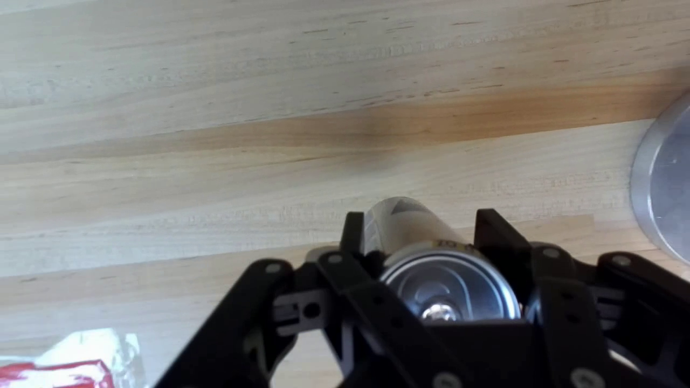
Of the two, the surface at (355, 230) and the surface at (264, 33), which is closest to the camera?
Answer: the surface at (355, 230)
